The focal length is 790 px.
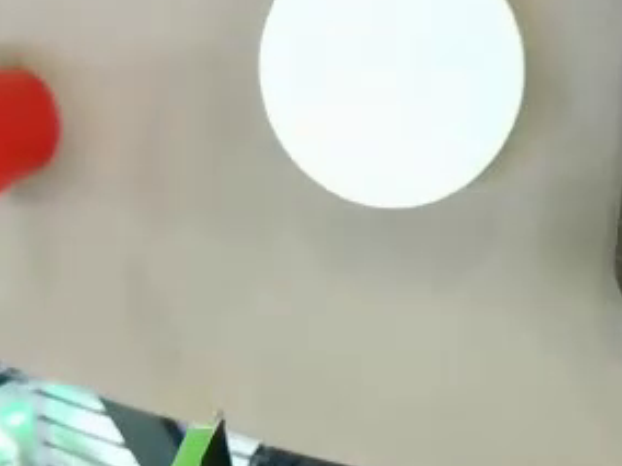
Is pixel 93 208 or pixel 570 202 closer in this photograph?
pixel 570 202

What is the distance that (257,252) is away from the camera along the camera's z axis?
1.389ft

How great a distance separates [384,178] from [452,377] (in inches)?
4.88

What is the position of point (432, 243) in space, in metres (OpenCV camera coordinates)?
(0.058, 0.005, 0.378)

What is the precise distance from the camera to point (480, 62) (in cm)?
29.5

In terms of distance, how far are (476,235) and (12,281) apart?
0.324m

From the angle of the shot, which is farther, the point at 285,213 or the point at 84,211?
the point at 84,211

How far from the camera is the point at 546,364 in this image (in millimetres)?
368

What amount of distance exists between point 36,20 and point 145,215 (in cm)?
13.9

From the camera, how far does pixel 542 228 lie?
1.152 feet

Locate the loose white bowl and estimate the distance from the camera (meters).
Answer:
(390, 68), 0.312 meters

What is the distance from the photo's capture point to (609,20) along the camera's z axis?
31.3 cm

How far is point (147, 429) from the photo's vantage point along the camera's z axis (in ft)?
2.247

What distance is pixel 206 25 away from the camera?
15.82 inches

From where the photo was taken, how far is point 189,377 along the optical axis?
47.0 centimetres

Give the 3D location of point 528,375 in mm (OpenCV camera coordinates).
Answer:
(105, 70, 374)

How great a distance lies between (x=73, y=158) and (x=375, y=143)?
22.3 centimetres

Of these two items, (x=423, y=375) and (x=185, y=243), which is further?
(x=185, y=243)
